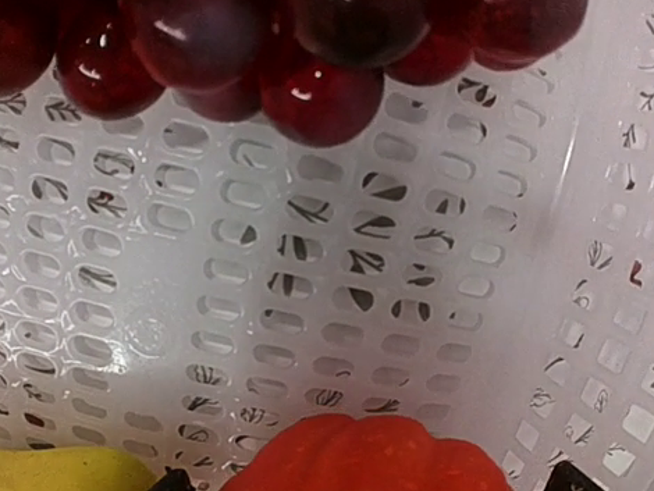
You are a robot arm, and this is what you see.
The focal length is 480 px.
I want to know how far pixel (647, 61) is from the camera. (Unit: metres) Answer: 0.10 metres
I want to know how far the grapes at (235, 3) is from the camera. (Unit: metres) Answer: 0.05 metres
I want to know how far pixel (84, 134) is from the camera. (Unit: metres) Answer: 0.10 metres
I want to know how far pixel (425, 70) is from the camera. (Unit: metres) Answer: 0.07 metres
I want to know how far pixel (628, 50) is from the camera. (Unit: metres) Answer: 0.10 metres
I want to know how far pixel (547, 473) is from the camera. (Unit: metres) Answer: 0.11 metres
